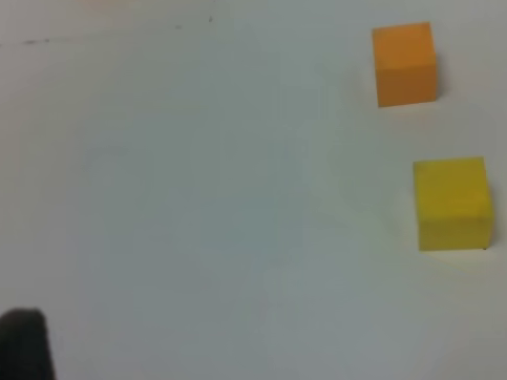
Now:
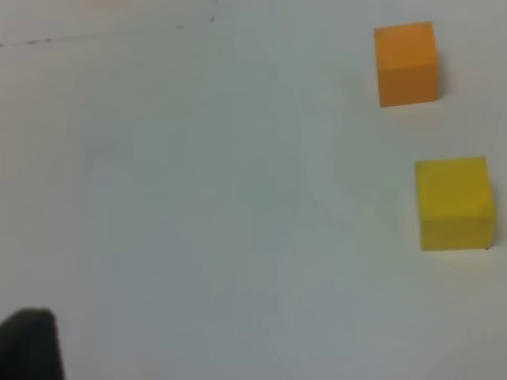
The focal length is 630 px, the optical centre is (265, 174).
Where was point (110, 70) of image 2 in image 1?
[108, 70]
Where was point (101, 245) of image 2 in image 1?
[99, 245]
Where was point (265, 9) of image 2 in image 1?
[263, 10]
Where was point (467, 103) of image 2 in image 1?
[465, 103]
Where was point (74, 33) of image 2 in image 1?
[72, 33]
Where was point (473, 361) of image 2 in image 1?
[471, 362]
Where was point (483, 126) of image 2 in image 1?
[481, 126]
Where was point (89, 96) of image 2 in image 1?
[87, 96]
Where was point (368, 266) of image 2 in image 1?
[366, 266]
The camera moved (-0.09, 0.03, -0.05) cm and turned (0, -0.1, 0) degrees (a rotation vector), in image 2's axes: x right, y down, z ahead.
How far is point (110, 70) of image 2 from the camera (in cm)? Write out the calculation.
In image 1: (108, 70)
Lens distortion: small
With the camera's turn undone = (108, 70) rotated by (0, 0.1, 0) degrees = (109, 70)
Shift in x = 109 - 110 = -1 px, too small to triangulate
Estimated depth ~ 54.2 cm
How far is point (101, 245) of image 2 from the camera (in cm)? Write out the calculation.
In image 1: (99, 245)
Lens distortion: small
With the camera's turn undone = (99, 245) rotated by (0, 0.1, 0) degrees = (100, 245)
Shift in x = 100 - 101 = -1 px, too small to triangulate
Estimated depth ~ 43.4 cm
